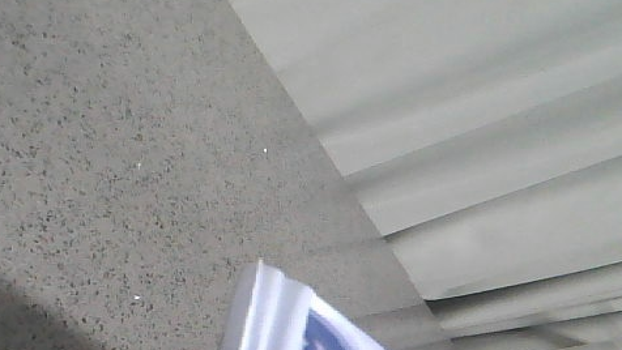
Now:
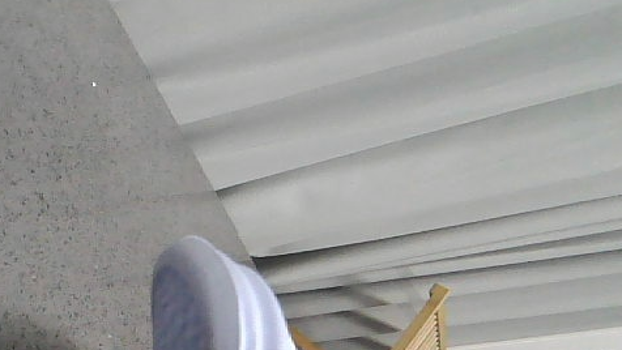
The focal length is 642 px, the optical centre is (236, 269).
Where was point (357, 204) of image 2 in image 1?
[541, 238]
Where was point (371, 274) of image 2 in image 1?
[563, 312]
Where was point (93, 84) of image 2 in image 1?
[264, 150]
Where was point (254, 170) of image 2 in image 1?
[423, 213]
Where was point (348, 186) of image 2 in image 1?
[528, 219]
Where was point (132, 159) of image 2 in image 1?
[304, 216]
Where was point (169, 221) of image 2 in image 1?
[342, 272]
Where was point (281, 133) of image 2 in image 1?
[450, 173]
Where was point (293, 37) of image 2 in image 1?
[457, 76]
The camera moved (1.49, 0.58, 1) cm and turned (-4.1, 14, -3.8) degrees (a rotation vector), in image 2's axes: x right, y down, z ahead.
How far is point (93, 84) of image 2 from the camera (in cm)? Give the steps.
Match in image 1: (264, 150)
Lens distortion: small
Corrected for the turn = (264, 150) rotated by (4.1, -14, 3.8) degrees = (114, 96)
Parallax in x = 114 - 93 = 21 px
Pixels from centre = 114 - 236 = -122 px
Depth = (focal length × move right - pixels from centre × move ahead) / parallax = (642 × 1.49 - (-122) × 1) / 21 = (956.58 - (-122)) / 21 = 1078.58 / 21 = 51.4 cm
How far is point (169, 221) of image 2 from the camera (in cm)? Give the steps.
Match in image 1: (342, 272)
Lens distortion: small
Corrected for the turn = (342, 272) rotated by (4.1, -14, 3.8) degrees = (185, 228)
Parallax in x = 185 - 169 = 16 px
Pixels from centre = 185 - 236 = -51 px
Depth = (focal length × move right - pixels from centre × move ahead) / parallax = (642 × 1.49 - (-51) × 1) / 16 = (956.58 - (-51)) / 16 = 1007.58 / 16 = 63.0 cm
